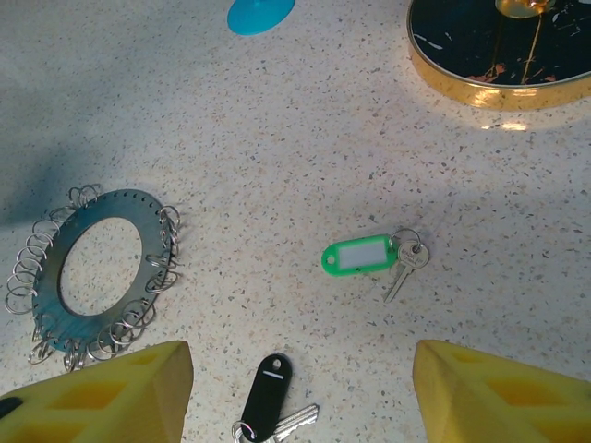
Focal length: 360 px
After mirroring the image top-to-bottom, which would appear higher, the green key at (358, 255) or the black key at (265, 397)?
The black key
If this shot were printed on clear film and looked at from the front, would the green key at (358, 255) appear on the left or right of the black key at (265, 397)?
Right
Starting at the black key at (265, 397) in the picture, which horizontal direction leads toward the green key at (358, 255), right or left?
Right
